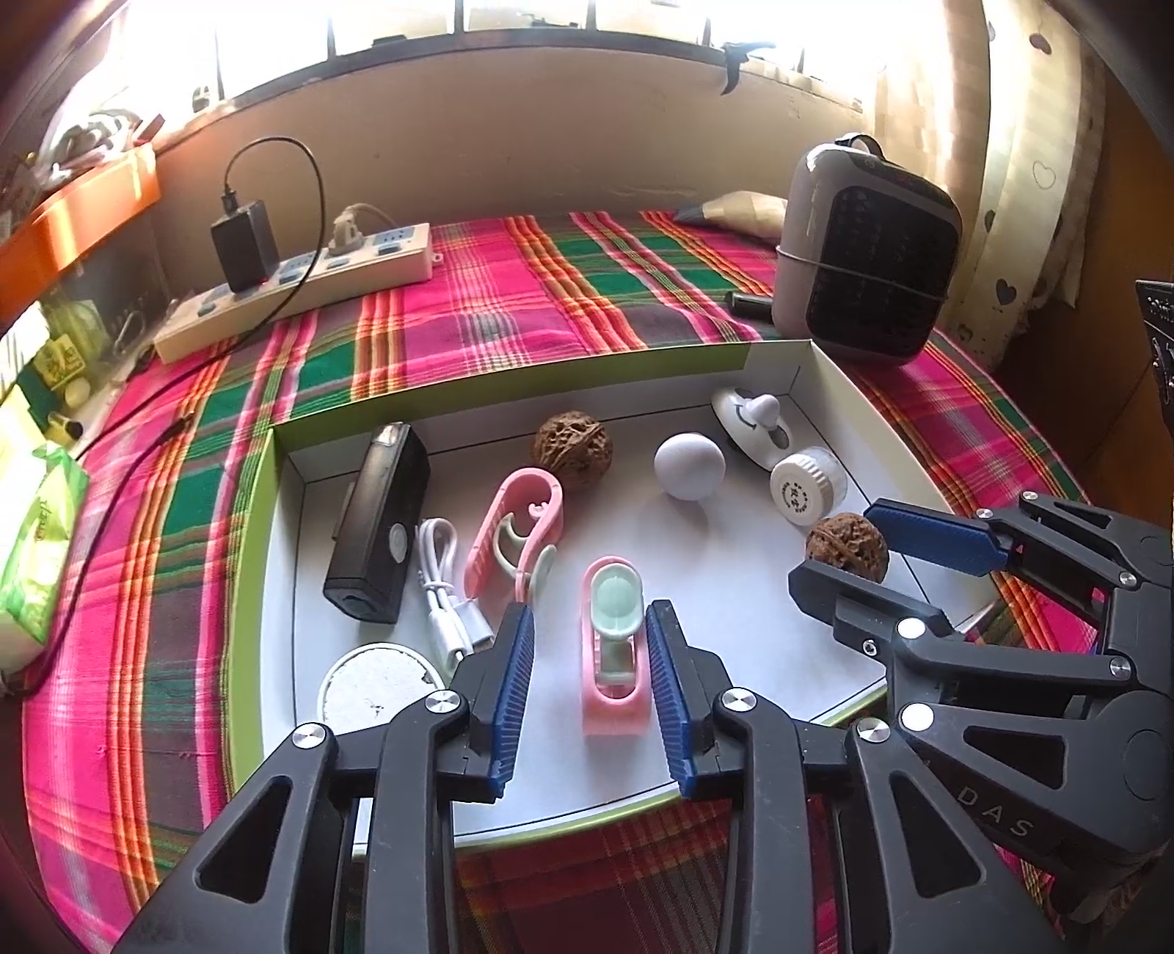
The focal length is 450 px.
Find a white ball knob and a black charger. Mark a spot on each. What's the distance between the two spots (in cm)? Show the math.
White ball knob: pixel (689, 466), depth: about 15.4 cm
Black charger: pixel (246, 247), depth: about 22.4 cm
Difference in the image plane: about 33.7 cm
Depth difference = 22.4 - 15.4 = 7.0 cm
Total distance = sqrt(difference in the image plane^2 + depth difference^2) = sqrt(33.7^2 + 7.0^2) = 34.4 cm
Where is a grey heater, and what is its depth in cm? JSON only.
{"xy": [865, 249], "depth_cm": 18.0}
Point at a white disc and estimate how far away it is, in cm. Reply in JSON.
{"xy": [378, 682], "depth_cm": 9.1}
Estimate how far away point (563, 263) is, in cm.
30.5
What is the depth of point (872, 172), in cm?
15.0
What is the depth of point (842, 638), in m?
0.104
